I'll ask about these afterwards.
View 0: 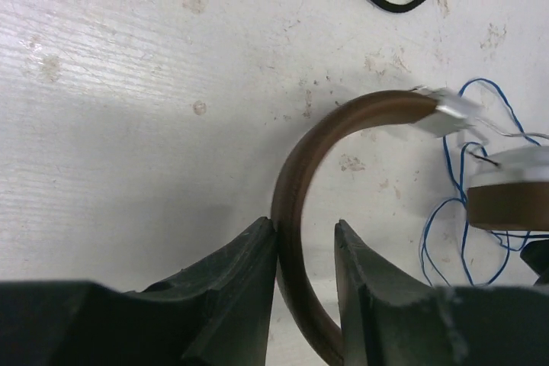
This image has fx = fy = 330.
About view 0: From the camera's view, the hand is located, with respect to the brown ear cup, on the left.
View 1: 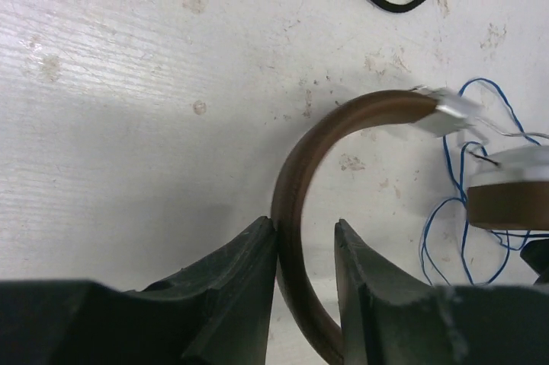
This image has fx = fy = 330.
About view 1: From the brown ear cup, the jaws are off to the left as seen in the photo.
